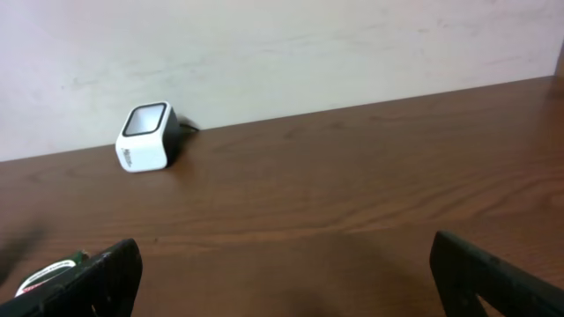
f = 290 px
Q: Checking: how far is the spot at [256, 146] from my camera right now? Give it in cm.
A: 51.4
Q: Which sits in front relative to the camera, the wall at [307, 44] or the spot at [277, 287]?
A: spot at [277, 287]
Q: From the camera, how far is the spot at [226, 291]? Give it in cm.
A: 27.4
